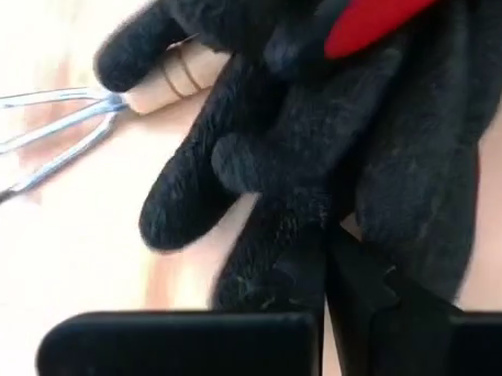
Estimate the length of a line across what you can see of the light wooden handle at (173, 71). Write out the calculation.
Actual size ≈ 1.5 cm
Edge pixels: (165, 54), (185, 96)
Size in pixels = √((185 − 165)² + (96 − 54)²) = 47 px
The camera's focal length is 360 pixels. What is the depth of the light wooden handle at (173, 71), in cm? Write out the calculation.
Depth = focal length × actual size ÷ size in pixels = 360 × 1.5 ÷ 47 = 11.5 cm
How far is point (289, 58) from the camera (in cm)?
8.3
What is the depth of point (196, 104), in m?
0.13
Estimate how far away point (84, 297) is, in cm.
12.7
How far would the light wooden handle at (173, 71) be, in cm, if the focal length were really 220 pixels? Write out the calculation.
Depth = focal length × actual size ÷ size in pixels = 220 × 1.5 ÷ 47 = 7.0 cm
